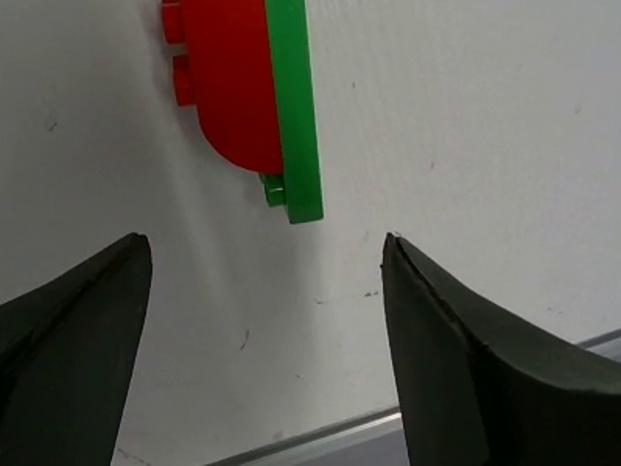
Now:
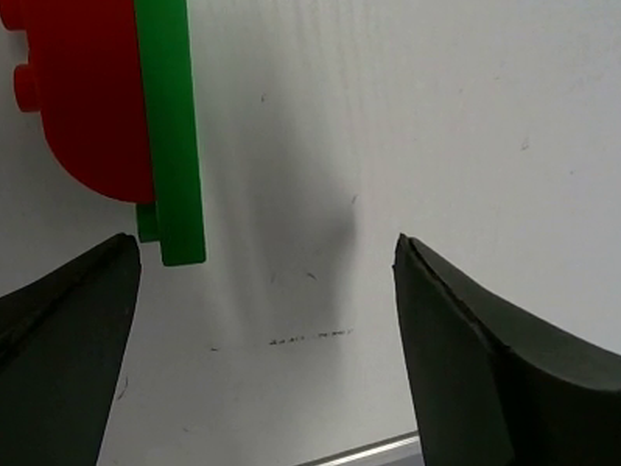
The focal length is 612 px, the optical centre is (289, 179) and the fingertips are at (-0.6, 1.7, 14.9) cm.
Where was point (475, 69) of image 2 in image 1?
[530, 46]
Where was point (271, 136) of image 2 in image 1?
[362, 114]
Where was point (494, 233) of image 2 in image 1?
[554, 189]
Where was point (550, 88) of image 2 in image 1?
[597, 57]
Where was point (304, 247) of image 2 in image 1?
[391, 207]
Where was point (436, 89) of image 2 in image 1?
[498, 66]
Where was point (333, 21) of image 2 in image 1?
[409, 15]
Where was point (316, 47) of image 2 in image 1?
[396, 38]
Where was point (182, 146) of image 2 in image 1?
[303, 127]
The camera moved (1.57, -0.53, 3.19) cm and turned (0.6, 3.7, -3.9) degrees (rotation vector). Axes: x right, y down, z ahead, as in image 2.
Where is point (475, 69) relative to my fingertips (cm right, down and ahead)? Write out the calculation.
Match in image 1: (530, 46)
Lens distortion: small
Corrected for the turn = (530, 46) rotated by (-0.6, -3.7, 3.9) degrees = (493, 71)
Disparity in x = 493 - 475 = 18 px
Pixels from centre = 493 - 289 = 204 px
Depth = (focal length × move right - pixels from centre × move ahead) / disparity = (612 × 1.57 - 204 × 3.19) / 18 = (960.84 - 650.76) / 18 = 310.08 / 18 = 17.2 cm
Right of the camera = (x - centre x) × depth / focal length = (475 - 289) × 17.2 / 612 = 5.2 cm
Down from the camera = (y - centre y) × depth / focal length = (69 - 179) × 17.2 / 612 = -3.1 cm
Offset = (right, down, depth) - fingertips = (5.2, -3.1, 17.2) - (-0.6, 1.7, 14.9) = (5.8, -4.8, 2.3) cm
Between the fingers? no
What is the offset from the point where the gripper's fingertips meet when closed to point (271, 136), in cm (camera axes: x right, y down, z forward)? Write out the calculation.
Match in image 1: (362, 114)
Lens distortion: small
Corrected for the turn = (362, 114) rotated by (-0.6, -3.7, 3.9) degrees = (326, 125)
Disparity in x = 326 - 271 = 55 px
Pixels from centre = 326 - 289 = 37 px
Depth = (focal length × move right - pixels from centre × move ahead) / disparity = (612 × 1.57 - 37 × 3.19) / 55 = (960.84 - 118.03) / 55 = 842.81 / 55 = 15.3 cm
Right of the camera = (x - centre x) × depth / focal length = (271 - 289) × 15.3 / 612 = -0.5 cm
Down from the camera = (y - centre y) × depth / focal length = (136 - 179) × 15.3 / 612 = -1.1 cm
Offset = (right, down, depth) - fingertips = (-0.5, -1.1, 15.3) - (-0.6, 1.7, 14.9) = (0.1, -2.8, 0.4) cm
Between the fingers? no
